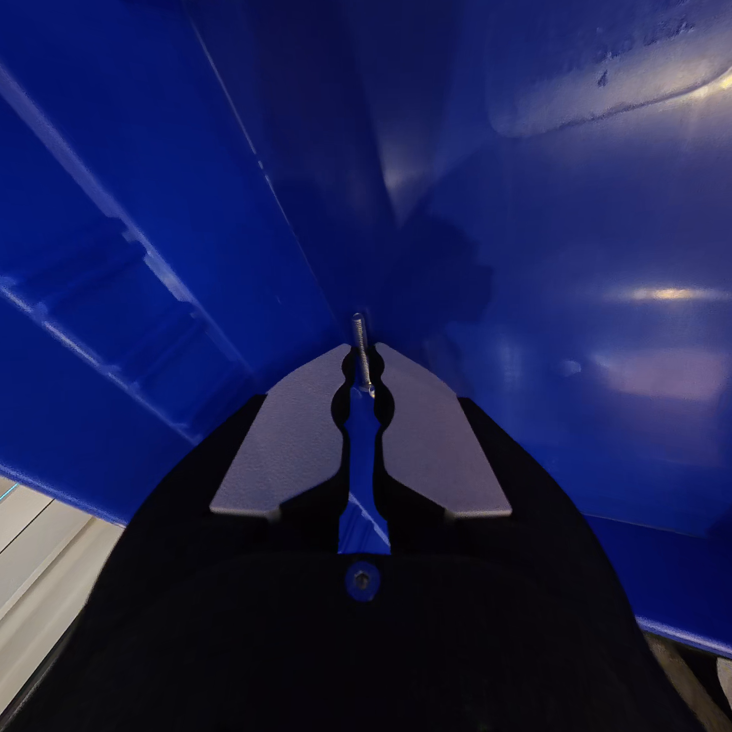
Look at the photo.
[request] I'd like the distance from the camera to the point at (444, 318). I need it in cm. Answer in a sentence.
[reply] The distance between the lens and the point at (444, 318) is 12 cm.
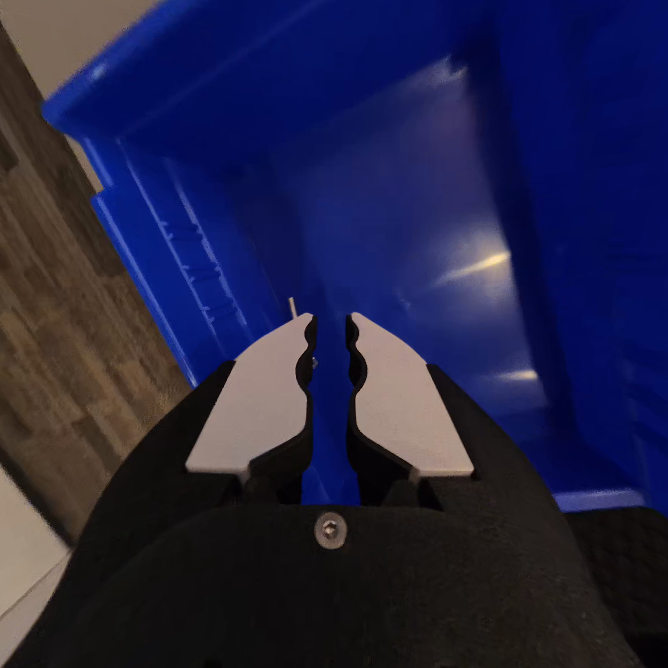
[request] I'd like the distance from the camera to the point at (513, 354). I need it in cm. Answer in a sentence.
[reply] The distance between the lens and the point at (513, 354) is 20 cm.
